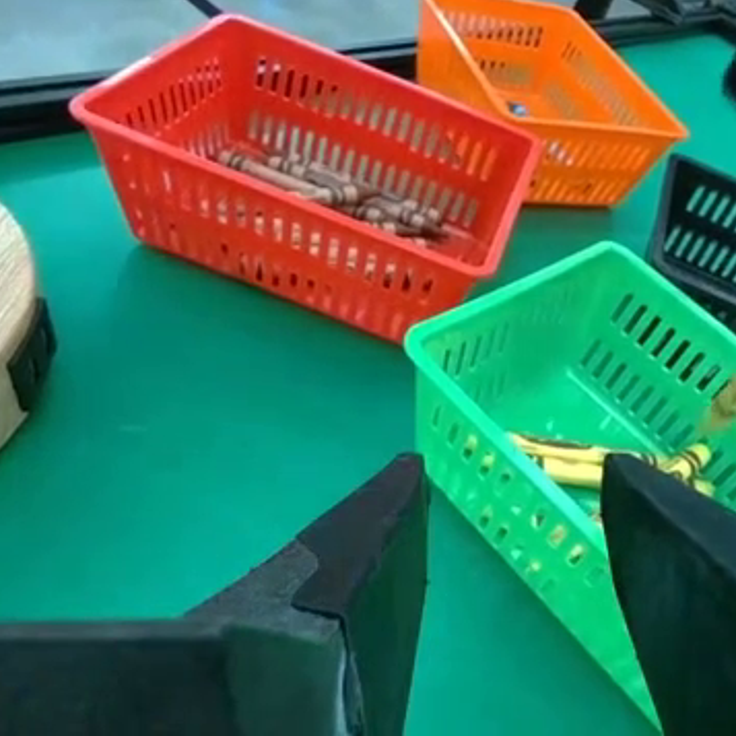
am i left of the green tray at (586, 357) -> yes
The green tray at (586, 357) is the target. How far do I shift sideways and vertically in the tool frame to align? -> right 0.046 metres; down 0.037 metres
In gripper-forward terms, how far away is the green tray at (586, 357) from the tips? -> 0.170 metres
